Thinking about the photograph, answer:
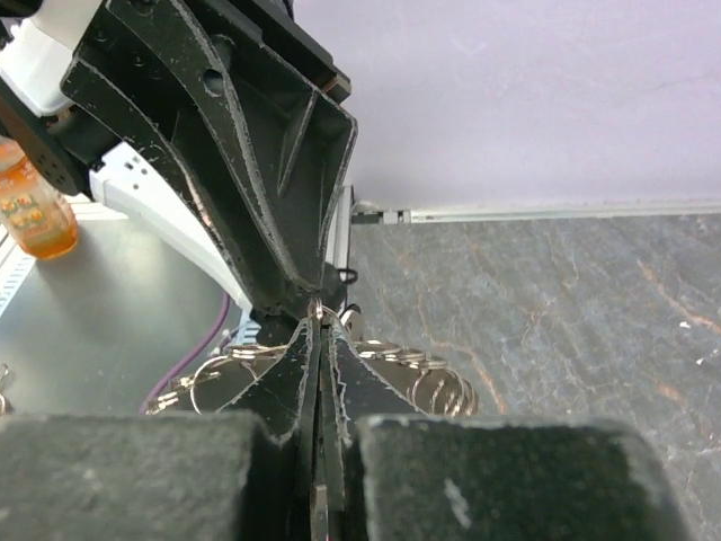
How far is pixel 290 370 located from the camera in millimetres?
101

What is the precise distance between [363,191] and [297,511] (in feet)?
2.397

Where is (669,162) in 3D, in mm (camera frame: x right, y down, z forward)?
(439, -153, 722)

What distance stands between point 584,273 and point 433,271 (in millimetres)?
184

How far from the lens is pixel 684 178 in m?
0.741

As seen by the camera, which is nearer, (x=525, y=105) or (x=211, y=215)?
(x=211, y=215)

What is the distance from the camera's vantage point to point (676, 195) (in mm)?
763

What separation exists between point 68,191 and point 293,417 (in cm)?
46.9

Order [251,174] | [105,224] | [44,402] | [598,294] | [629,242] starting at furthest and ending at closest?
[105,224], [629,242], [598,294], [44,402], [251,174]

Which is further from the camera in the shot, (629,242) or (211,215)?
(629,242)

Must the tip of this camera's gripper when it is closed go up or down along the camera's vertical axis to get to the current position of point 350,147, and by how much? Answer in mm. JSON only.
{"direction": "up", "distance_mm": 69}

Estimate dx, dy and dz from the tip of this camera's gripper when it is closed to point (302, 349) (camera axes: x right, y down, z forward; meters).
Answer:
(-0.001, 0.001, -0.036)

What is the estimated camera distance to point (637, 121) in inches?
26.50

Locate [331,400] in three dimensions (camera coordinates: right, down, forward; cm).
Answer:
(-0.5, 2.3, 8.5)

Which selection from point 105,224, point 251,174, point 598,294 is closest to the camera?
point 251,174

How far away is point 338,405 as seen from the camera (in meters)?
0.082

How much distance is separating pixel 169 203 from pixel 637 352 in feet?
1.666

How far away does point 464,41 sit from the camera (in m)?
0.598

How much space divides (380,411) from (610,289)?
60.2 cm

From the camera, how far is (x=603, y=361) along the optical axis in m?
0.539

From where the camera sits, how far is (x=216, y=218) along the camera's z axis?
0.592ft

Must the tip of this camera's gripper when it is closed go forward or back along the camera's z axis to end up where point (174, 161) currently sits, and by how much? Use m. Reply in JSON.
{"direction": "forward", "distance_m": 0.035}

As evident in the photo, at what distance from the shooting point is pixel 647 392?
1.680 ft

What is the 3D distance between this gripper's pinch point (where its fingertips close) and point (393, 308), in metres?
0.456

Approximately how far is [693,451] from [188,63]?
536mm

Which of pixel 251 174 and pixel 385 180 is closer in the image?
pixel 251 174

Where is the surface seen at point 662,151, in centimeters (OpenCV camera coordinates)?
(42.1, -16.6, 70.8)
